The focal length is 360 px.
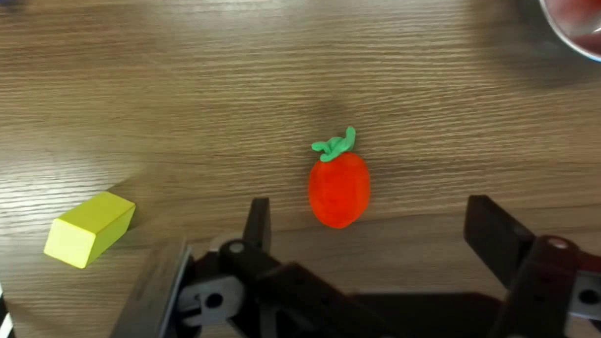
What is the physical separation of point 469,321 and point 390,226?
221 millimetres

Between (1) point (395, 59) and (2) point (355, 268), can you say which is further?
(2) point (355, 268)

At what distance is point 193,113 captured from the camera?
0.948ft

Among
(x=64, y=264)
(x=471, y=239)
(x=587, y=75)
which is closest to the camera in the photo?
(x=471, y=239)

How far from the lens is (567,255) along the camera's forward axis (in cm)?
10.8

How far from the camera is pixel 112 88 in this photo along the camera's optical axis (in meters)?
0.29

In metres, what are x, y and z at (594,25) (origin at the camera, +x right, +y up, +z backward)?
(0.202, 0.098, -0.245)

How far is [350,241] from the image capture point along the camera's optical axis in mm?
309

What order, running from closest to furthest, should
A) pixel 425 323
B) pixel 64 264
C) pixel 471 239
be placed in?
pixel 425 323 < pixel 471 239 < pixel 64 264

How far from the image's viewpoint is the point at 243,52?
0.27 metres

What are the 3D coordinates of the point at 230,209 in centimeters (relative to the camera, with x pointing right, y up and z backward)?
(-6.0, -3.4, -30.9)

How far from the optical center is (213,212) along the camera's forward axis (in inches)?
12.24

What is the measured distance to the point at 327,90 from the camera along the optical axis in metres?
0.28

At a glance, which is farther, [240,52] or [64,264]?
[64,264]

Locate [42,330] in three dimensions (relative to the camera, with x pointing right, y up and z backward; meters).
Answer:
(-0.253, -0.158, -0.358)

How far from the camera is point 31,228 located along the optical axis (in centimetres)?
32.8

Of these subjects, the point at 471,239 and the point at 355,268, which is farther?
the point at 355,268

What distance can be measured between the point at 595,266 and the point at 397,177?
18.2 cm

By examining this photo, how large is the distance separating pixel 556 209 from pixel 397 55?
0.592 ft

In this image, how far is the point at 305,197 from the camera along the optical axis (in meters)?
0.30

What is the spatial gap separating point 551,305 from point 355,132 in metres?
0.21

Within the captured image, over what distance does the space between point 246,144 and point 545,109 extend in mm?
230

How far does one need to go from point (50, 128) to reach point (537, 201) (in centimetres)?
40.2
